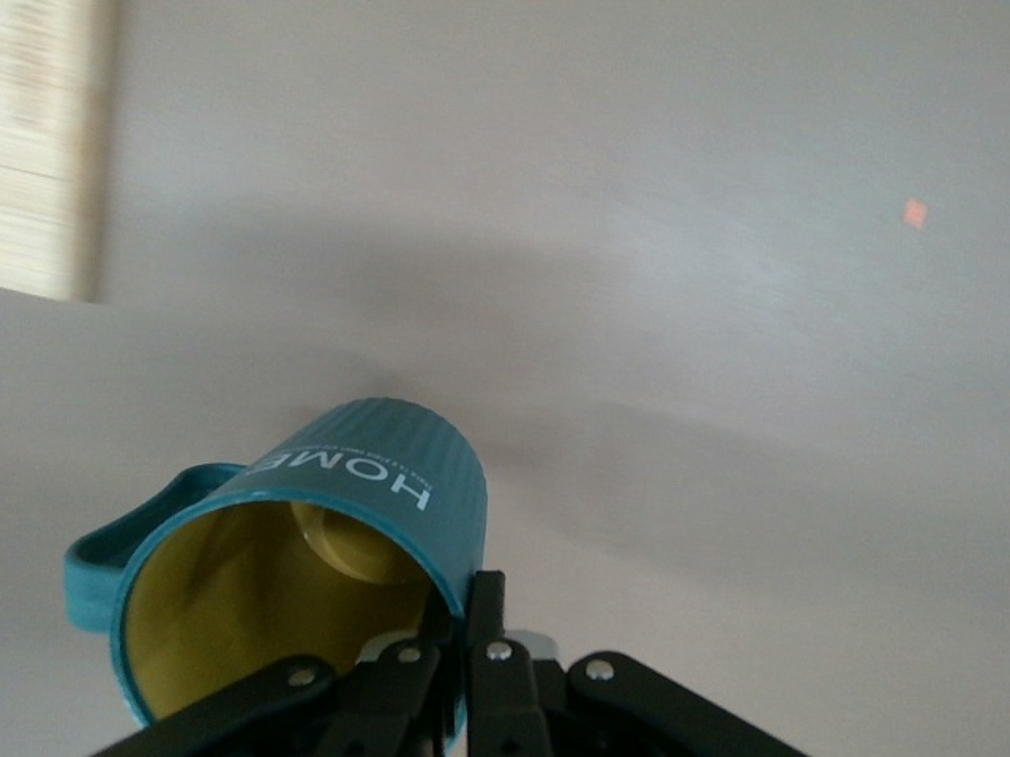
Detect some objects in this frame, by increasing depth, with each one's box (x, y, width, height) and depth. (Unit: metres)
1. small orange square: [903, 199, 25, 30], 0.290 m
2. light wooden board: [0, 0, 115, 300], 0.297 m

